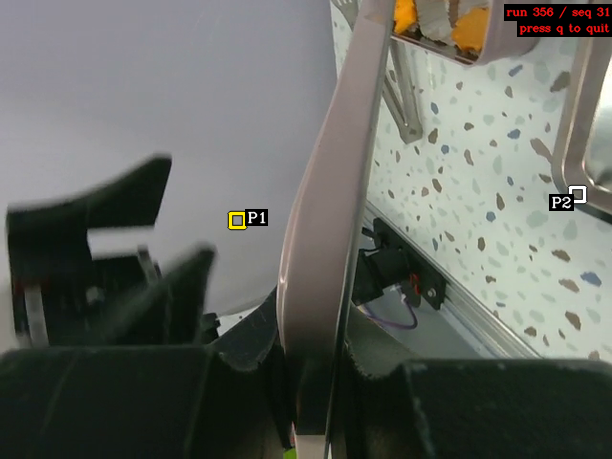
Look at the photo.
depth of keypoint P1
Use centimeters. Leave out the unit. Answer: 82.5
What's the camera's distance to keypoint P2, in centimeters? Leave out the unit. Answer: 31.0
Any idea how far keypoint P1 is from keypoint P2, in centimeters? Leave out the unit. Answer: 64.3
